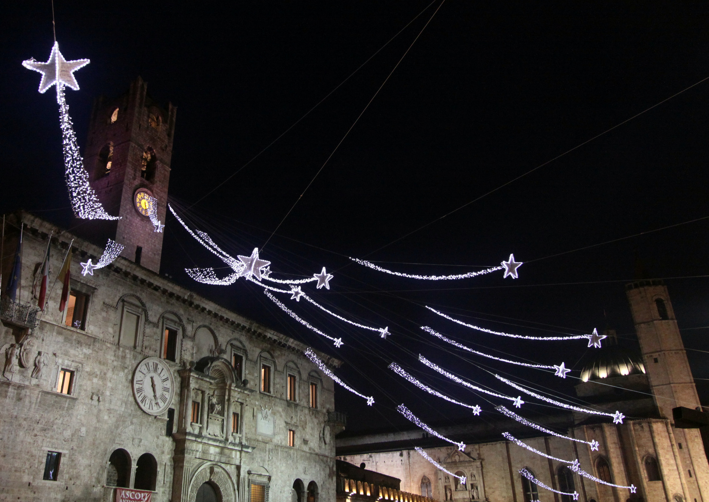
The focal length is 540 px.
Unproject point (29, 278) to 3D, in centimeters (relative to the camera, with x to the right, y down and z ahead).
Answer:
(-1144, 97, 1897)

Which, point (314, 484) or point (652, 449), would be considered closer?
point (314, 484)

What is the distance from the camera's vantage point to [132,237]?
28.5 meters

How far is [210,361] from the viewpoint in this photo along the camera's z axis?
84.7ft

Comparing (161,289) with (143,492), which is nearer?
(143,492)

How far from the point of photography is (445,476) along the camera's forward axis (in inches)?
2343

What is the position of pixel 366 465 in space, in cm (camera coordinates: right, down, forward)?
(143, 2545, 6378)

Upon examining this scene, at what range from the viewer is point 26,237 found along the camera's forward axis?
19234 millimetres

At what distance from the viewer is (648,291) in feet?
197

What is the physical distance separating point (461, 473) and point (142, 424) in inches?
1805

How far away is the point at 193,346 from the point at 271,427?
22.7 feet

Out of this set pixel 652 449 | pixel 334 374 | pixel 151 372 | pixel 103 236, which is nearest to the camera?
pixel 151 372

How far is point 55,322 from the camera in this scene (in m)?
19.4

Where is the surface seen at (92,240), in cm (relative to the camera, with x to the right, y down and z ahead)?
(-1347, -56, 2773)

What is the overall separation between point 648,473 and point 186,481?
4759 cm

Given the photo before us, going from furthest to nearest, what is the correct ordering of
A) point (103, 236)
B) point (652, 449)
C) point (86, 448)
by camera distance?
1. point (652, 449)
2. point (103, 236)
3. point (86, 448)

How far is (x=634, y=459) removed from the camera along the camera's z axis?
52.6m

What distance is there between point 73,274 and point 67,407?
4.99 m

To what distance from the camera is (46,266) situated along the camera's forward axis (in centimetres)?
1884

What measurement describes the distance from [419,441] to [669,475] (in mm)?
26346

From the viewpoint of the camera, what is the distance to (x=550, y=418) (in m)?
64.2

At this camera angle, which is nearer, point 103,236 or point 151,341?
point 151,341

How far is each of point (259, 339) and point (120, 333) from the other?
31.7ft
